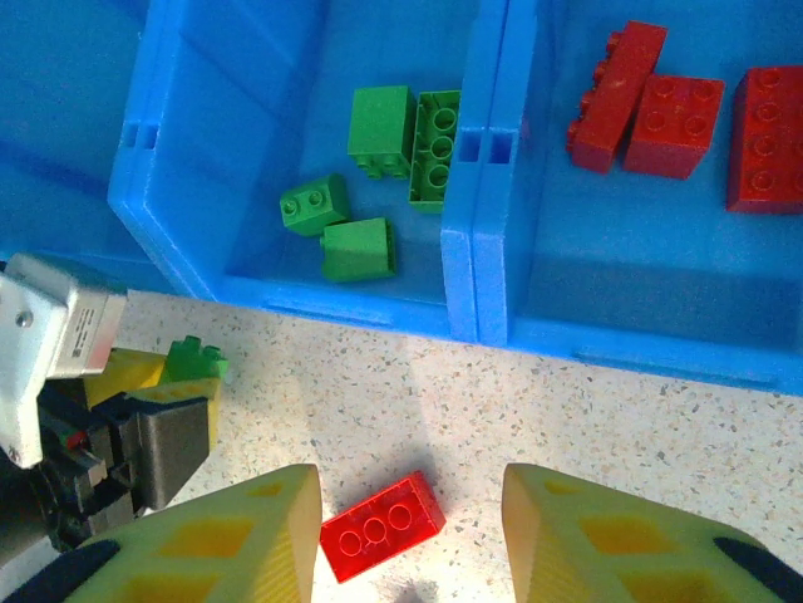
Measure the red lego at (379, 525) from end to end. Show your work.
True size ~ 6.6 cm
Opposite edges: (325, 554), (434, 498)
Size in the image = sqrt((434 - 325)**2 + (554 - 498)**2) = 123 px
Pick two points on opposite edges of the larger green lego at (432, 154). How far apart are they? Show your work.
True size ~ 6.7 cm
Opposite edges: (426, 211), (440, 92)
Size in the image = sqrt((440 - 426)**2 + (211 - 92)**2) = 120 px
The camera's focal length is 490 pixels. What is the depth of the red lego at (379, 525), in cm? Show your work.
Distance from the camera = focal length * true size / size in the image = 490 * 6.6 / 123 = 26.3 cm
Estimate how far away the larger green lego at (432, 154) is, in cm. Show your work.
Distance from the camera = focal length * true size / size in the image = 490 * 6.7 / 120 = 27.4 cm
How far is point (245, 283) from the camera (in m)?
0.257
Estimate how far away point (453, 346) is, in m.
0.276
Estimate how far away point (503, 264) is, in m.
0.171
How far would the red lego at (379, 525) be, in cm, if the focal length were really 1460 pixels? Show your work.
Distance from the camera = focal length * true size / size in the image = 1460 * 6.6 / 123 = 78.3 cm
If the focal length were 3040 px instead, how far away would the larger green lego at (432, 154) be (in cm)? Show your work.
Distance from the camera = focal length * true size / size in the image = 3040 * 6.7 / 120 = 169.7 cm
